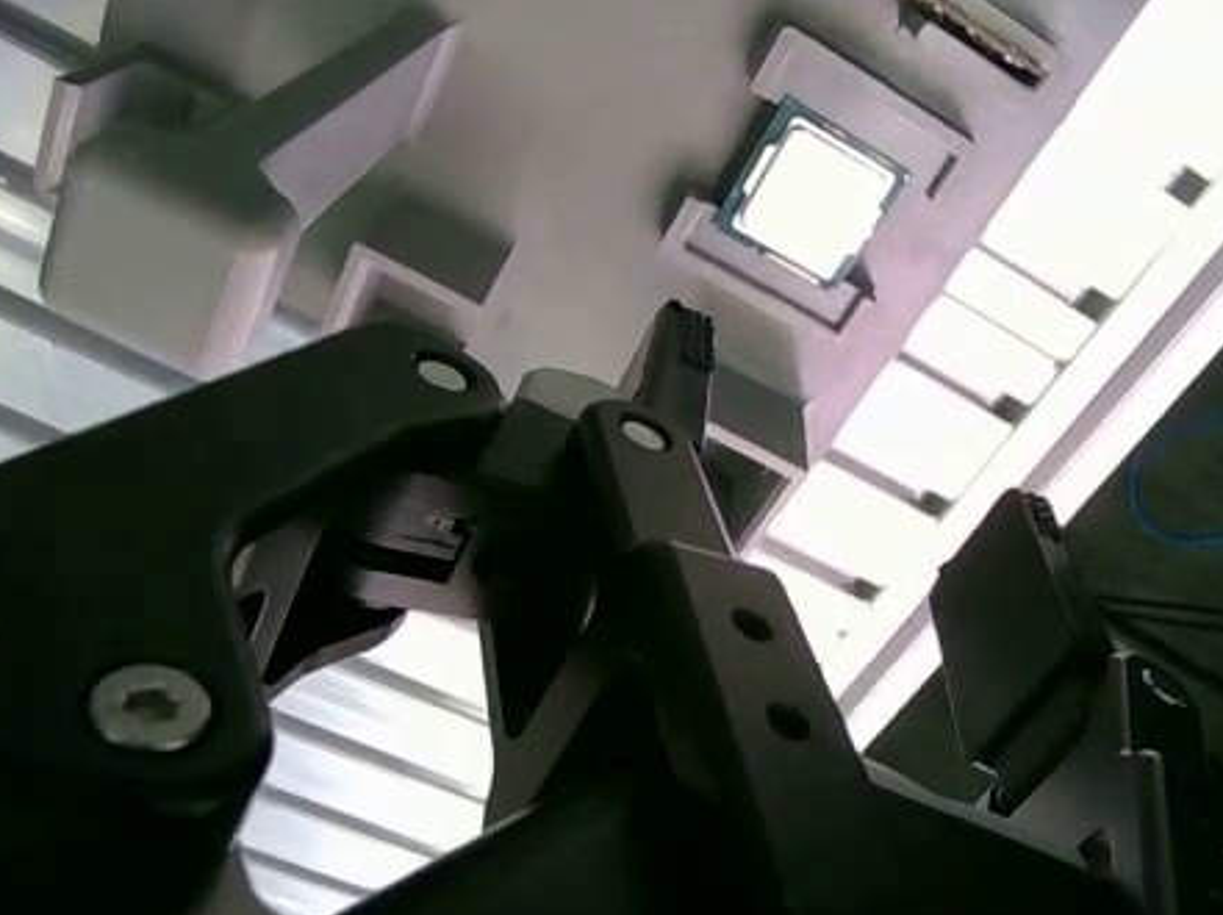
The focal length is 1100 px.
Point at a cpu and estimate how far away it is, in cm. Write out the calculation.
Position in the image: (811, 184)
Edges: (746, 158), (870, 232)
Apparent size = √((870 − 746)² + (232 − 158)²) = 144 px
True size ≈ 3.7 cm
Distance = focal length × true size ÷ apparent size = 1100 × 3.7 ÷ 144 = 28.3 cm
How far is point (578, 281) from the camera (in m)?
0.304
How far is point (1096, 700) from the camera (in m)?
0.124
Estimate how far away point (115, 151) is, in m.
0.151
